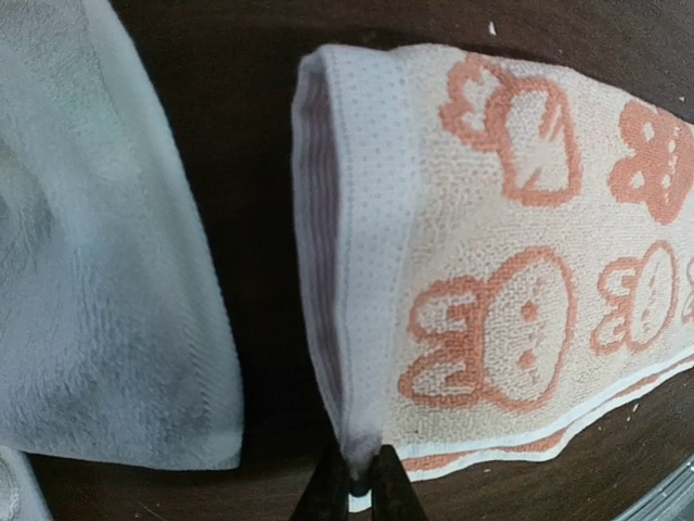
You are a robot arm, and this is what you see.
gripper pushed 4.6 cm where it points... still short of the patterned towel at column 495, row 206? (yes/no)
no

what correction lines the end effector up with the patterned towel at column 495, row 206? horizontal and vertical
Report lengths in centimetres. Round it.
right 4; up 6

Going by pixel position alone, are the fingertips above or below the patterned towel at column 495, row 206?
below

